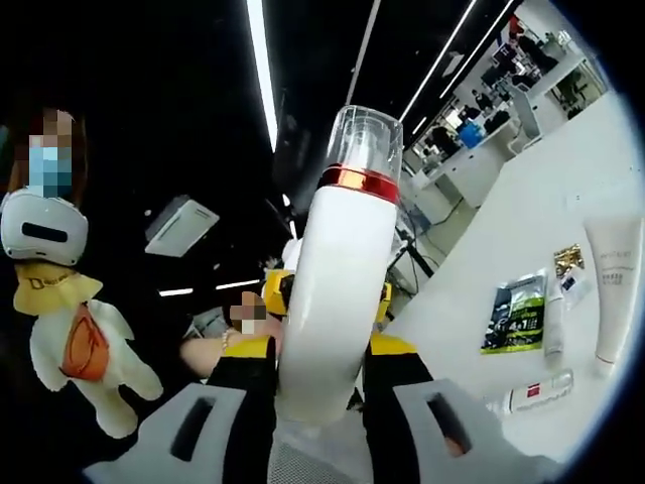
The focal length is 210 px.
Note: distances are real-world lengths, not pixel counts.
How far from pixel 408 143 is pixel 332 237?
6.334 metres

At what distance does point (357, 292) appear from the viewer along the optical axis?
82 mm

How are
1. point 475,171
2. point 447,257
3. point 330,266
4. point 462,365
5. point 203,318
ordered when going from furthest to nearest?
point 203,318
point 475,171
point 447,257
point 462,365
point 330,266

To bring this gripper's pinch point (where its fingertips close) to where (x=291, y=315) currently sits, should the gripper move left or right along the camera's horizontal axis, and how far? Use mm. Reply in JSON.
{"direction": "left", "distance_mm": 23}

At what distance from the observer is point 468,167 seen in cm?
211.3

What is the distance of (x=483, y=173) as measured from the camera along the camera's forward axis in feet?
6.401

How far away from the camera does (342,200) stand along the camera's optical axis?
8.4cm

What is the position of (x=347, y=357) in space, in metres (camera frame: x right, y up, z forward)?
(0.012, -0.051, 0.084)

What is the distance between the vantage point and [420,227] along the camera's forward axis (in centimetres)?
387.1

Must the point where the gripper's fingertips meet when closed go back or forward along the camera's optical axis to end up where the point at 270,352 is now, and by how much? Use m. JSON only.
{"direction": "back", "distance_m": 0.037}

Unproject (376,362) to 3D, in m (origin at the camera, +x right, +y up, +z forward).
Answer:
(0.025, -0.052, 0.080)

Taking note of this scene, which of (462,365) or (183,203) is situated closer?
(462,365)

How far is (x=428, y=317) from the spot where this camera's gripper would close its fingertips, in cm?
43.9

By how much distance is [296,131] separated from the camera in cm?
68.6

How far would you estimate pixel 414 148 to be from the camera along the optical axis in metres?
4.968

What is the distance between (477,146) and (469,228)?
2.022m

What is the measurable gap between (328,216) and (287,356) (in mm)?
63

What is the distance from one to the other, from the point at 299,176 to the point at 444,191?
3.423 meters

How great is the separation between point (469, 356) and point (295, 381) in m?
0.333

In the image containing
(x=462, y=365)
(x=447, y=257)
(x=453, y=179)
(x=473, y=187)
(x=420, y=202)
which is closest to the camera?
(x=462, y=365)

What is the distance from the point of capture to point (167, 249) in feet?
8.350

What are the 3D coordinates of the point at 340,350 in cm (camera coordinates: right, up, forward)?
(0.9, -4.6, 8.4)

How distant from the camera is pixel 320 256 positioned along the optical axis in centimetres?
8.3

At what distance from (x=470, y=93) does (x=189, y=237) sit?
6951 mm

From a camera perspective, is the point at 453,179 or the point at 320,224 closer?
the point at 320,224

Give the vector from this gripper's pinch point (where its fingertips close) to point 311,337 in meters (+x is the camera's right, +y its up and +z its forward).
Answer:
(-0.014, 0.017, -0.046)

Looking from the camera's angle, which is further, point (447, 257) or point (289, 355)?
point (447, 257)
